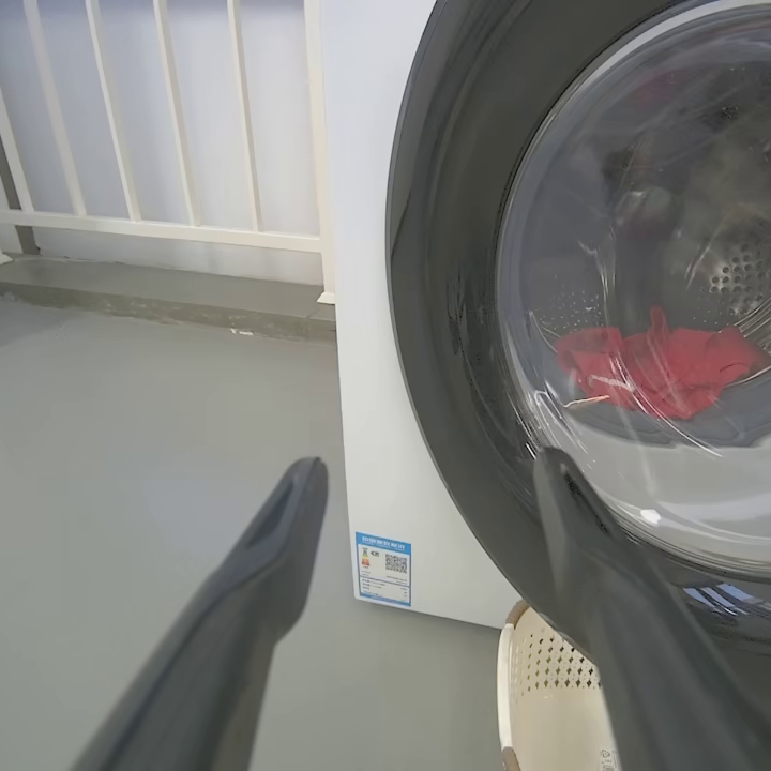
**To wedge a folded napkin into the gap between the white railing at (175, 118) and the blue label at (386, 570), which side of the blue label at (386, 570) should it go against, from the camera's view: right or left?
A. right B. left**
B

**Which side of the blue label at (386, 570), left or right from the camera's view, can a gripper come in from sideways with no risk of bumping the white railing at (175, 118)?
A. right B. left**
A

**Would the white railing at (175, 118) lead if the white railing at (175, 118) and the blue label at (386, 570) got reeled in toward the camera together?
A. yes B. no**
B

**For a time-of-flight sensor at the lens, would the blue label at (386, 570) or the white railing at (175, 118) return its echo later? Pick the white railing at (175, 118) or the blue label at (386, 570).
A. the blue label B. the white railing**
B

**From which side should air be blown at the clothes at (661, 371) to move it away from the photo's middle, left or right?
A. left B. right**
A

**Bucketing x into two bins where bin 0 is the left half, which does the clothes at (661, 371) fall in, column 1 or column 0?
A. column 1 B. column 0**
A

